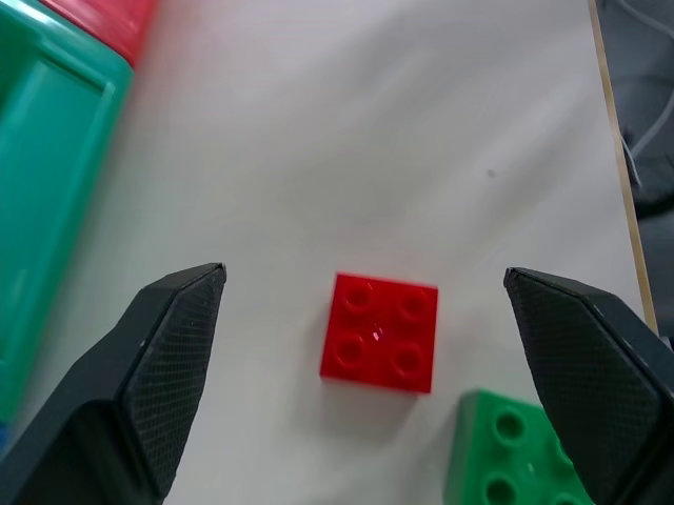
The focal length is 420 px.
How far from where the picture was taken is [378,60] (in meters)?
0.197

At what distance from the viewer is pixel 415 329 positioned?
12.6 centimetres

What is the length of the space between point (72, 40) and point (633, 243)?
21.7 cm

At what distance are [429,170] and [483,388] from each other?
0.087 meters

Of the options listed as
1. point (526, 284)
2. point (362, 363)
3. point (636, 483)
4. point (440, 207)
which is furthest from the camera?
point (440, 207)

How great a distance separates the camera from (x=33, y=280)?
0.422 ft

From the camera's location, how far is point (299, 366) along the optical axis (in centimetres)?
13.8

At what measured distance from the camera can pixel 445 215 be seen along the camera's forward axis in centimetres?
16.0

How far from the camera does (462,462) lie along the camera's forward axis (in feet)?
0.383

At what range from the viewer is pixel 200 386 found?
0.085 m

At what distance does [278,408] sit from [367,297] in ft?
0.153

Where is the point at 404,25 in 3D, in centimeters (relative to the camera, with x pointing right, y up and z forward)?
(3.4, 11.4, 20.4)

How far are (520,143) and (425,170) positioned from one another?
0.042 meters

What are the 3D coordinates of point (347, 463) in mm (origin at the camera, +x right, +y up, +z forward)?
(3, -65, 128)

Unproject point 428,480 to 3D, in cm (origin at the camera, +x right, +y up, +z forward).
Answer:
(2.7, -6.7, 12.3)

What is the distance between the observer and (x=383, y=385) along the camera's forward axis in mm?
124

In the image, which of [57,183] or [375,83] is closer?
[57,183]

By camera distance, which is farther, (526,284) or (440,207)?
(440,207)

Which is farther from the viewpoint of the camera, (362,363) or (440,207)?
(440,207)

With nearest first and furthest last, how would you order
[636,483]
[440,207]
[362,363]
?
[636,483] < [362,363] < [440,207]

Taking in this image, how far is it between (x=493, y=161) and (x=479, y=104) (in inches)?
1.20

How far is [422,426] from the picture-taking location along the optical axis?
0.128 metres

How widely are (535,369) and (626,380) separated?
0.027 meters
